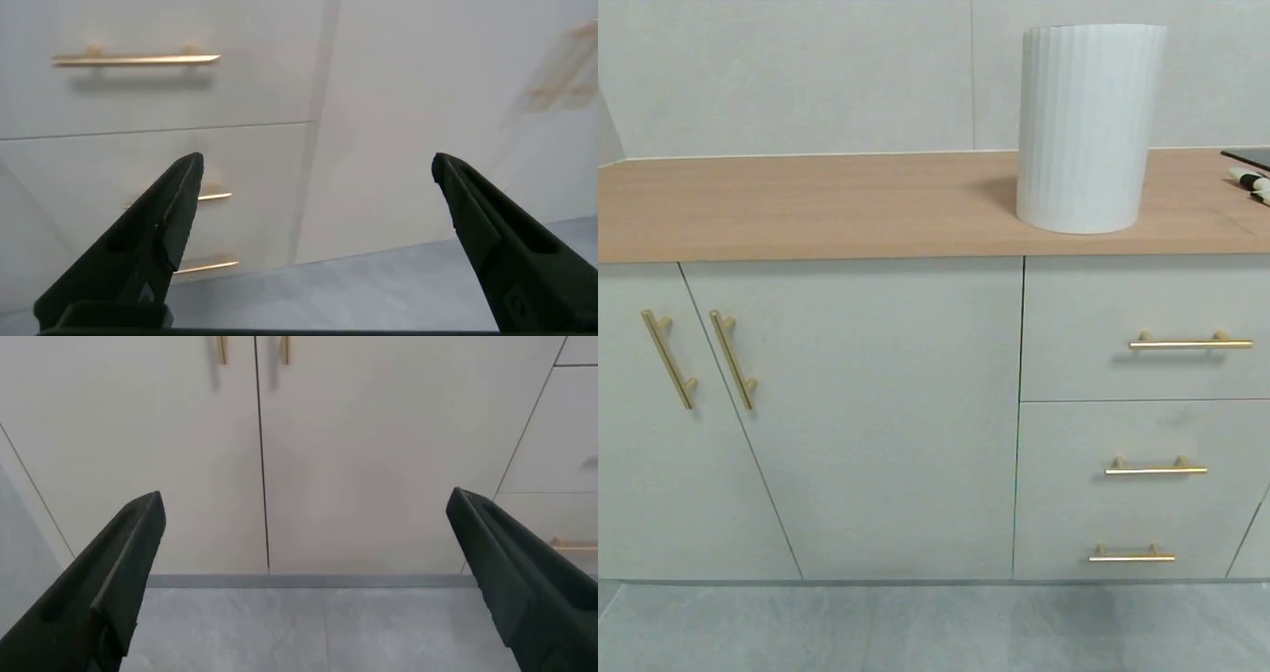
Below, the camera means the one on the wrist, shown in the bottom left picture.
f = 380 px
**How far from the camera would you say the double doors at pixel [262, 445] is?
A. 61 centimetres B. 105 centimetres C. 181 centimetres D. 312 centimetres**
A. 61 centimetres

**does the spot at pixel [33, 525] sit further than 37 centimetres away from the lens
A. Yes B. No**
A. Yes

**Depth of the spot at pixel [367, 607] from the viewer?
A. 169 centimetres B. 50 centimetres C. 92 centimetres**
C. 92 centimetres

